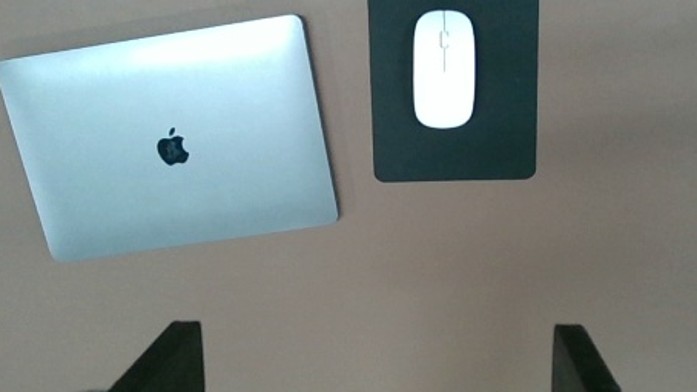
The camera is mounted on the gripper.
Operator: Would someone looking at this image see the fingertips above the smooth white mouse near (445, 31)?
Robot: No.
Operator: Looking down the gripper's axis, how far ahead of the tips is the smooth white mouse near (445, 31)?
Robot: Only counting the approach direction, the smooth white mouse near (445, 31) is forward of the fingertip plane by 41 cm.
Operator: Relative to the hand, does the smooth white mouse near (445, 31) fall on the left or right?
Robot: To center on the smooth white mouse near (445, 31), the arm must translate right.
